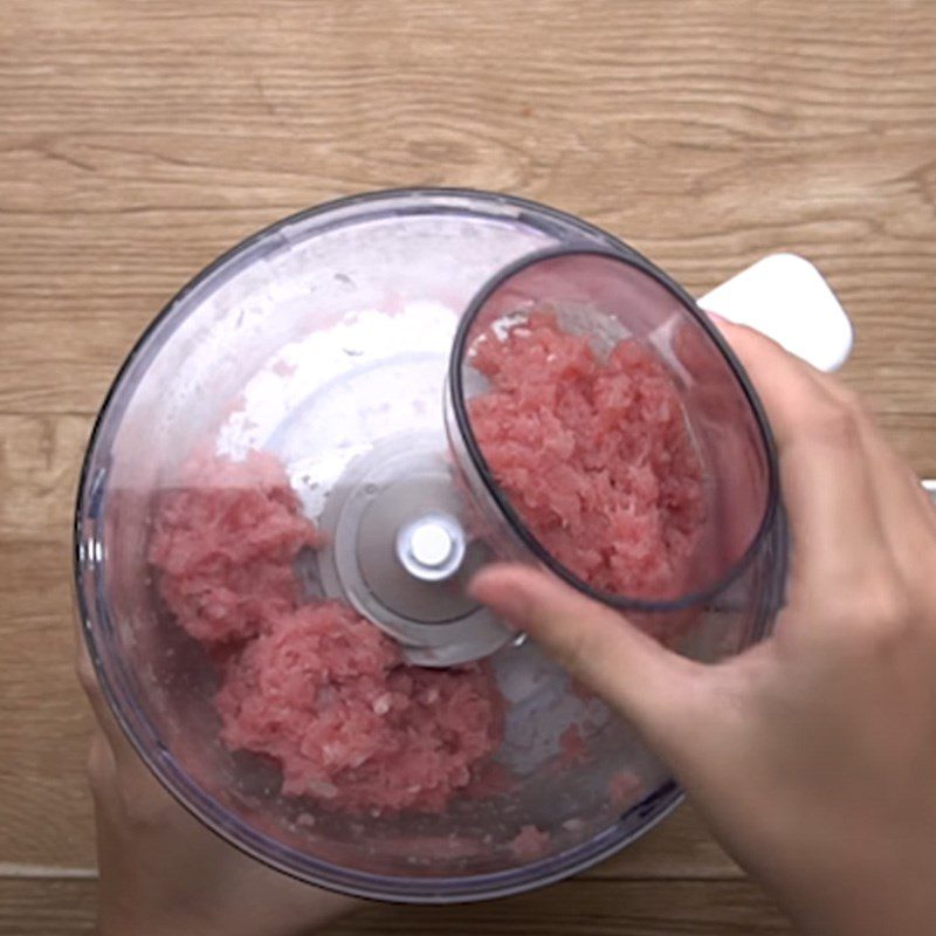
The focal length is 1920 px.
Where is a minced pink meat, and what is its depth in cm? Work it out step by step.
Location: (311, 653)
Edges: (167, 495), (445, 804)
Apparent size = √((445 - 167)² + (804 - 495)²) = 416 px
Actual size ≈ 10.6 cm
Depth = focal length × actual size / apparent size = 1920 × 10.6 / 416 = 48.9 cm
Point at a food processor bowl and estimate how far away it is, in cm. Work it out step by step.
Location: (391, 541)
Edges: (356, 201), (426, 897)
Apparent size = √((426 - 356)² + (897 - 201)²) = 700 px
Actual size ≈ 18.2 cm
Depth = focal length × actual size / apparent size = 1920 × 18.2 / 700 = 49.9 cm
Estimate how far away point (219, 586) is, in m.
0.49
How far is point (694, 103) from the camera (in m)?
0.58
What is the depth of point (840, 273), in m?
0.58
